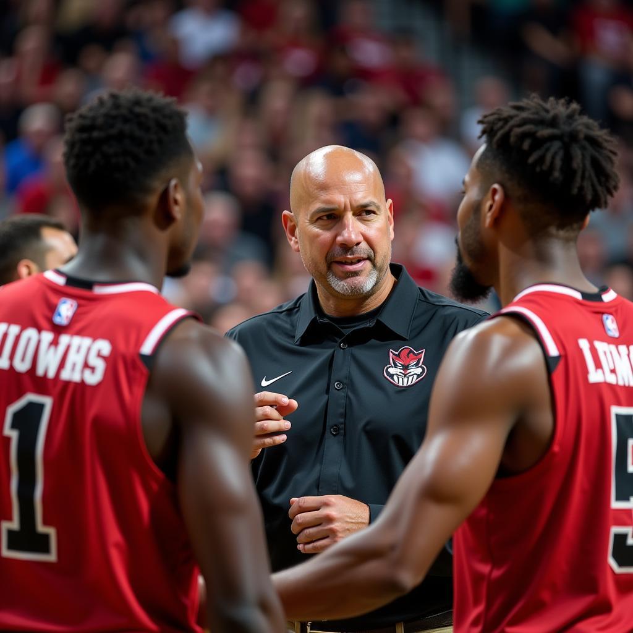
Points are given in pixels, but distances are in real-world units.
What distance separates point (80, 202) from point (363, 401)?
220 centimetres

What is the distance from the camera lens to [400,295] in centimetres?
699

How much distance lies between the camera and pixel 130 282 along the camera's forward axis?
438cm

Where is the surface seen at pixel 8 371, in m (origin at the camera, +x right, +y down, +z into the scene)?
(-0.70, 0.13, 4.27)

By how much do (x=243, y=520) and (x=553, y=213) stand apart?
1291 millimetres

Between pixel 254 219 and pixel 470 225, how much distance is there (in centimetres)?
1198

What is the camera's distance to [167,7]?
1995 centimetres

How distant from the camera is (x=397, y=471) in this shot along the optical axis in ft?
20.6

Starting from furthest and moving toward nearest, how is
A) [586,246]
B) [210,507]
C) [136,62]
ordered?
[136,62] → [586,246] → [210,507]

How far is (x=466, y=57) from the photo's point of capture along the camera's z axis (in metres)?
21.9

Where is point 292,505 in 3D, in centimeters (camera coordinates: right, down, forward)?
(-8, 62, 614)

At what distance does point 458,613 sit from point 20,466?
1263mm

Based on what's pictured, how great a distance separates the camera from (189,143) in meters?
4.61

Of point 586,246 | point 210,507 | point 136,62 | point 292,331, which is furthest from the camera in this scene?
point 136,62

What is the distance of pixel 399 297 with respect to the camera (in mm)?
6979

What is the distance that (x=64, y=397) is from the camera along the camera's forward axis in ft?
13.6

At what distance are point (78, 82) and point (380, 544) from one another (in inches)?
560

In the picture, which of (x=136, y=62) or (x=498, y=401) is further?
(x=136, y=62)

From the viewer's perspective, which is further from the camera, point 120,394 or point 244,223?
point 244,223

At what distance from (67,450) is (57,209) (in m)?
10.9

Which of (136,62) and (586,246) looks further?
(136,62)

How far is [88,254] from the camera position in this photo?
14.6 ft

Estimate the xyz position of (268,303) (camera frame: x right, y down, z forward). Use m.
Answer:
(-0.36, -0.10, 14.28)
